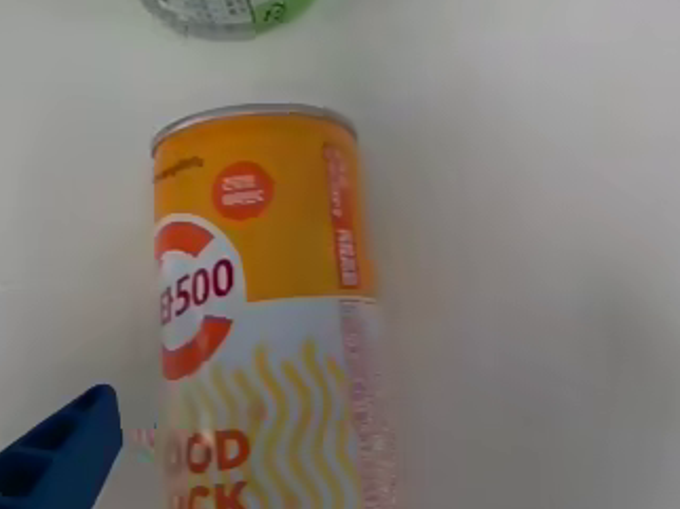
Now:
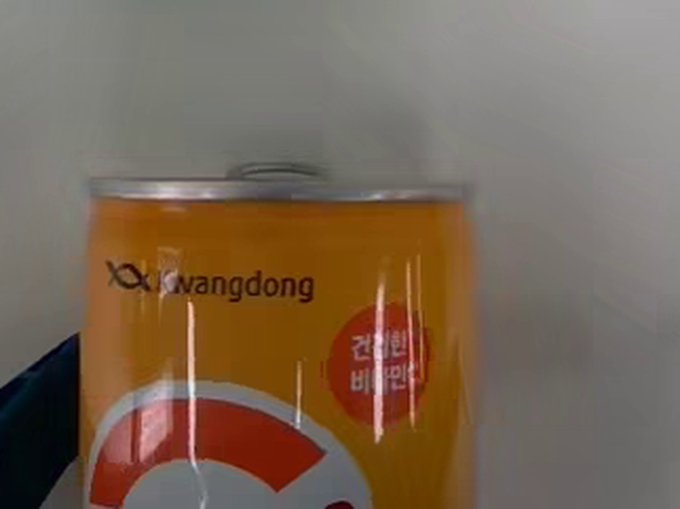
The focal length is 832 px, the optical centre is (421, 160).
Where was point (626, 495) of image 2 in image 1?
[582, 354]
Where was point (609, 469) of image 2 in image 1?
[568, 336]
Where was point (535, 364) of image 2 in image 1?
[509, 267]
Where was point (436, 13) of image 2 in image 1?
[427, 64]
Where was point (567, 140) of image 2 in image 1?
[516, 130]
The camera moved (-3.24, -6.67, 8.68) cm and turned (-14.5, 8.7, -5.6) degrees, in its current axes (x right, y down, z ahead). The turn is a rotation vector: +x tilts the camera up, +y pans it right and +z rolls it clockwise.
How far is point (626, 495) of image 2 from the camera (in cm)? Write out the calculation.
In image 1: (582, 354)
Lens distortion: small
Corrected for the turn = (582, 354) rotated by (14.5, -8.7, 5.6) degrees = (442, 147)
Disparity in y = 147 - 495 = -348 px
Pixels from centre = 147 - 160 = -13 px
Depth = (focal length * move down - pixels from centre * move ahead) / disparity = (832 * (-6.67) - (-13) * 8.68) / (-348) = (-5549.44 - (-112.84)) / (-348) = -5436.6 / (-348) = 15.6 cm
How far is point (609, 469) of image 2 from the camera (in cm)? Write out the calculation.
In image 1: (568, 336)
Lens distortion: small
Corrected for the turn = (568, 336) rotated by (14.5, -8.7, 5.6) degrees = (431, 129)
Disparity in y = 129 - 469 = -340 px
Pixels from centre = 129 - 160 = -31 px
Depth = (focal length * move down - pixels from centre * move ahead) / disparity = (832 * (-6.67) - (-31) * 8.68) / (-340) = (-5549.44 - (-269.08)) / (-340) = -5280.36 / (-340) = 15.5 cm
